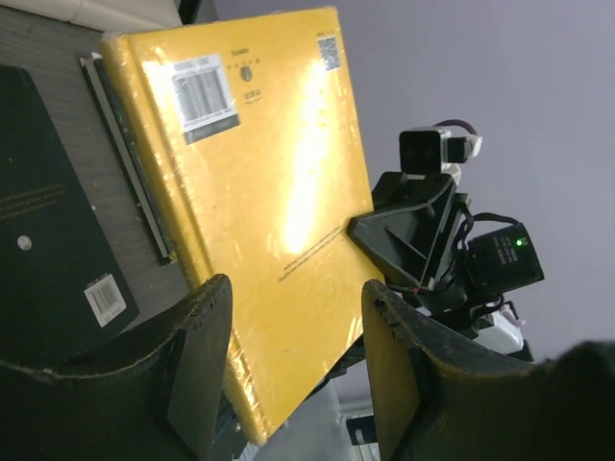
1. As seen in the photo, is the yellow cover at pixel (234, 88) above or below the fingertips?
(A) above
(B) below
(A)
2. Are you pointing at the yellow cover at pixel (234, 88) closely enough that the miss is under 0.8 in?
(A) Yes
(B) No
(B)
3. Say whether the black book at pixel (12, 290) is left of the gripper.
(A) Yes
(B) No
(A)
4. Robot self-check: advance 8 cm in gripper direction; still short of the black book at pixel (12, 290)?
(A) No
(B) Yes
(A)
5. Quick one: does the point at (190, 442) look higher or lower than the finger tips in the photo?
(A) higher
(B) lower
(B)
